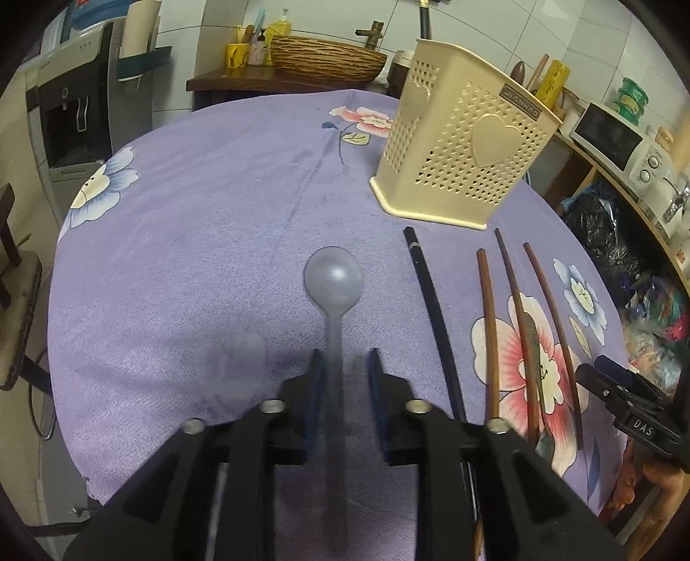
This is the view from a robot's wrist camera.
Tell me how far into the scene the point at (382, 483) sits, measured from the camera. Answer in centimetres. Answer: 9.8cm
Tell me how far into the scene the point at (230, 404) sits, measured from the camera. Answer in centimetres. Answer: 10.3cm
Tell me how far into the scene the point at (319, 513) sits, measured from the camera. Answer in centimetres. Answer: 8.3cm
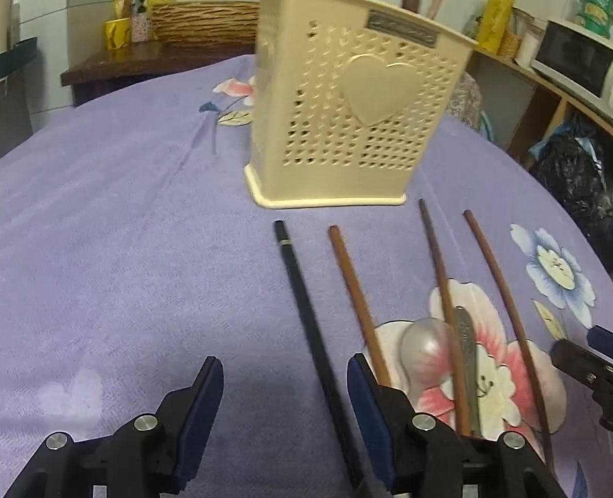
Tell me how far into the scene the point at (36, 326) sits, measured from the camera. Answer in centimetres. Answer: 12.3cm
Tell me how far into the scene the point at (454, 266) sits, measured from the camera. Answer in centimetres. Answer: 22.6cm
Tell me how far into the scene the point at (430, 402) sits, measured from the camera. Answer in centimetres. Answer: 14.4cm
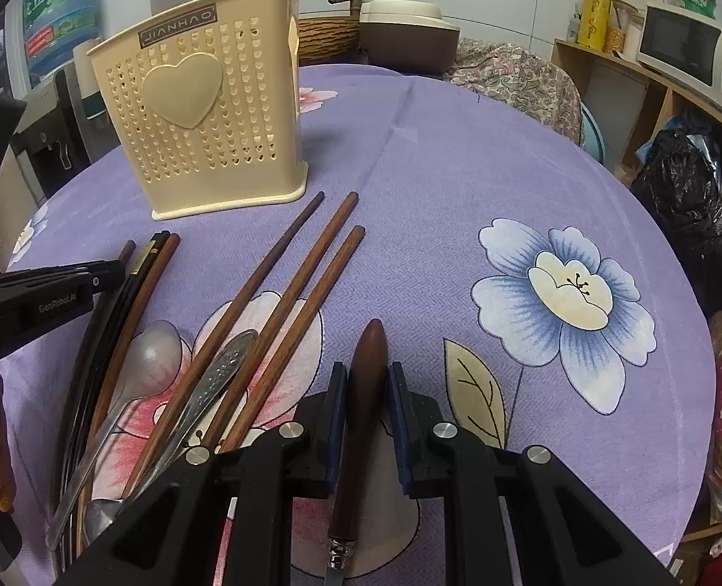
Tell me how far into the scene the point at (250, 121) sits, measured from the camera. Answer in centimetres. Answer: 16.2cm
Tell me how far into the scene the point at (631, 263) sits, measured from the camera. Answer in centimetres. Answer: 17.4cm
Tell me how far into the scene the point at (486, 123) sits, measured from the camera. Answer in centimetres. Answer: 32.3cm
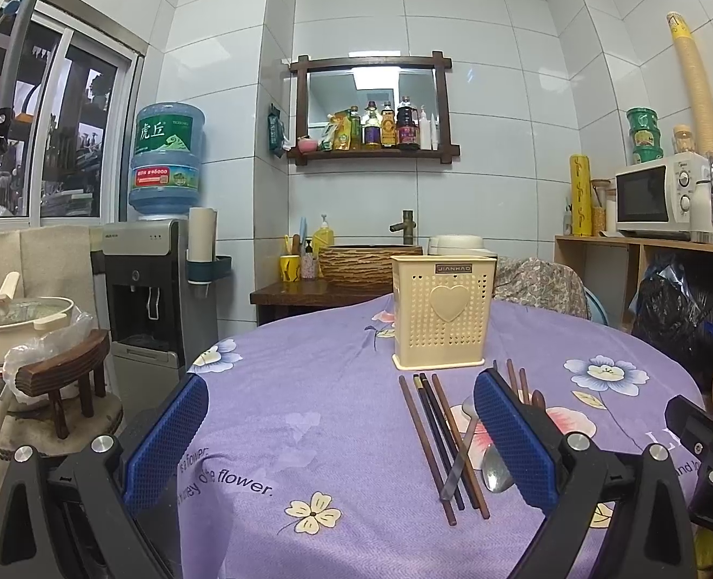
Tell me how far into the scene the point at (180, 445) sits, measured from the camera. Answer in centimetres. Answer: 8.1cm
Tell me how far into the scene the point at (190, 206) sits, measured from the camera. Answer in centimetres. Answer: 101.9cm
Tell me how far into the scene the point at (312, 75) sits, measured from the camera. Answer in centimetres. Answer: 138.6cm
